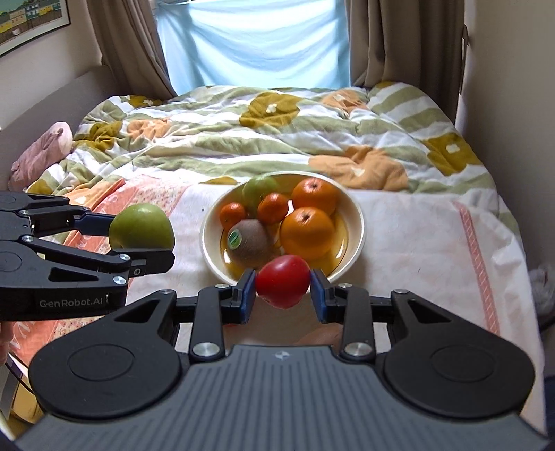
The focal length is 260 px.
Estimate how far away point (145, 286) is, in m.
0.295
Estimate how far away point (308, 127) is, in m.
0.837
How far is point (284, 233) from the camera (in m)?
0.283
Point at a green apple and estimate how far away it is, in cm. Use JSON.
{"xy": [258, 189], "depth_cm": 32.9}
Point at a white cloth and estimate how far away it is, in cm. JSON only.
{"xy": [416, 228], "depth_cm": 32.1}
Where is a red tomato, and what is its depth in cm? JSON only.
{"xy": [283, 286], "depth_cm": 12.8}
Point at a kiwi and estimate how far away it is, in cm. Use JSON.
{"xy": [250, 239], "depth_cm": 28.0}
